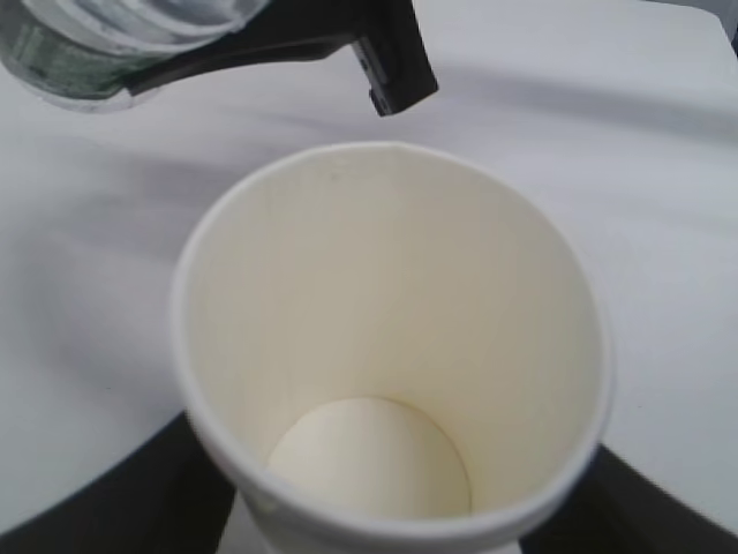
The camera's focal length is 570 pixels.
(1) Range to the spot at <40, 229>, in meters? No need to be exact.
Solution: Estimated at 0.25 meters.
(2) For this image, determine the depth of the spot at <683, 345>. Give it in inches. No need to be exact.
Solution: Depth: 8 inches.
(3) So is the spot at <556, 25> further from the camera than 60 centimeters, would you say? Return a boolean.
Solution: False
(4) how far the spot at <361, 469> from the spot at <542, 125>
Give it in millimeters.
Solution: Just about 253 millimeters.
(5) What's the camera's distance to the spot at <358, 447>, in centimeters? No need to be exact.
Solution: 15 centimeters or so.
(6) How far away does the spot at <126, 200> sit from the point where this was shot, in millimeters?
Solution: Estimated at 263 millimeters.
